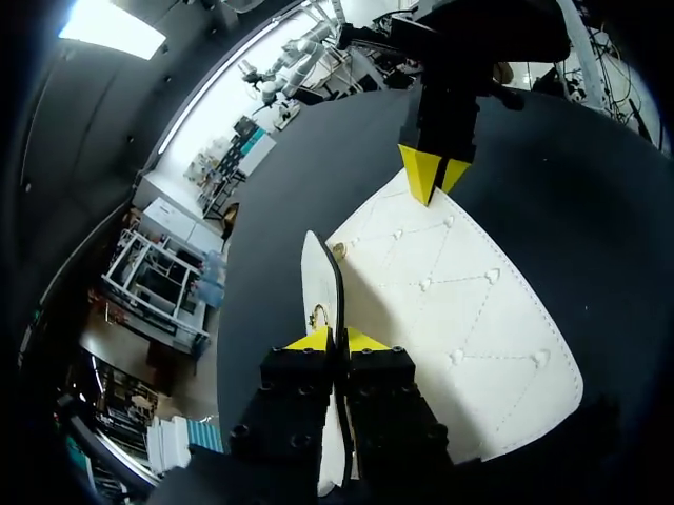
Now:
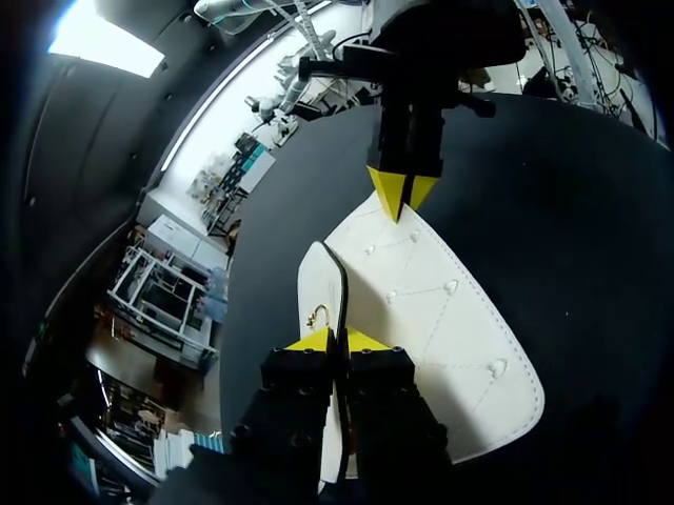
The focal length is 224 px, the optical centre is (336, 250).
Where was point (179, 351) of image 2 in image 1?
[172, 336]
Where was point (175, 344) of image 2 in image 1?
[168, 328]
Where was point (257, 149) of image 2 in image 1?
[257, 133]
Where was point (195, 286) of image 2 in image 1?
[189, 269]
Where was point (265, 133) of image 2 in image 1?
[266, 116]
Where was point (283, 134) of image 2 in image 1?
[284, 117]
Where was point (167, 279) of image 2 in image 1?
[162, 262]
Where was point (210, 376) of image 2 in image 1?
[202, 360]
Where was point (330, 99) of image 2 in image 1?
[332, 85]
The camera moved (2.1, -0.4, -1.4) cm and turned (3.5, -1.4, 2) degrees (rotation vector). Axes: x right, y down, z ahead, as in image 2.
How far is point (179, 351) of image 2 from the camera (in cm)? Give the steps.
In image 1: (172, 336)
Lens distortion: too large to triangulate
Depth ≈ 235.3 cm
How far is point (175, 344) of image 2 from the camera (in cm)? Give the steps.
In image 1: (168, 328)
Lens distortion: too large to triangulate
Depth ≈ 231.0 cm
